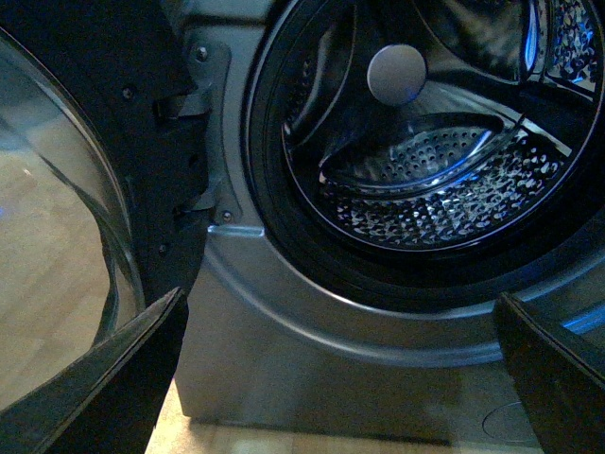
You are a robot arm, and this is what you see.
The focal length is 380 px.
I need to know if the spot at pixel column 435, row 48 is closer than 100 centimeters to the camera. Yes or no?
Yes
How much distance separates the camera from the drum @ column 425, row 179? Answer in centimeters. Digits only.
79.6
